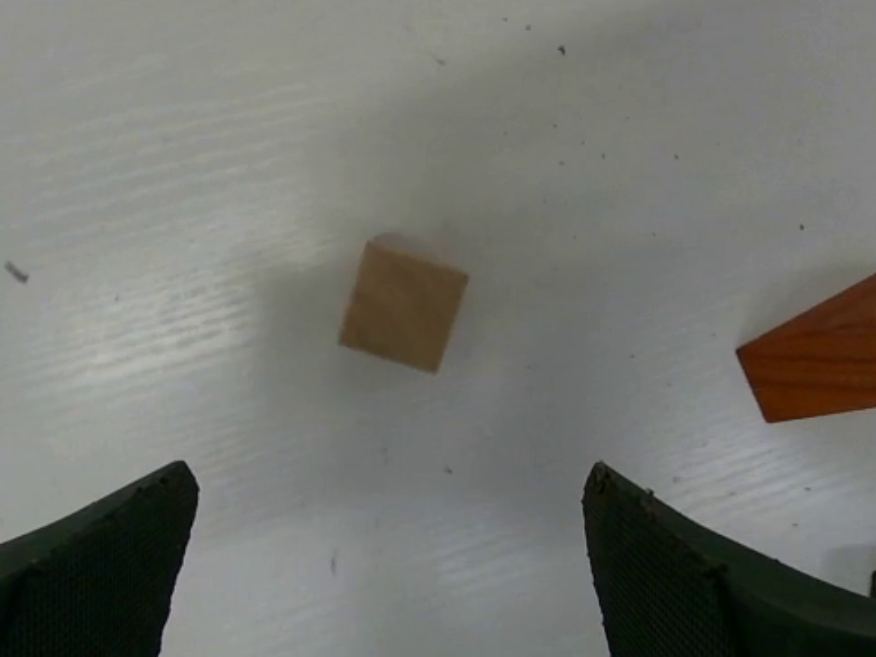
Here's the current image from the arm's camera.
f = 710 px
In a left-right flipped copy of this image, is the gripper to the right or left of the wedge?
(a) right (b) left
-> a
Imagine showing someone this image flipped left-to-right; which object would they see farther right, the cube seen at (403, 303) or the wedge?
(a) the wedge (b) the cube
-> b
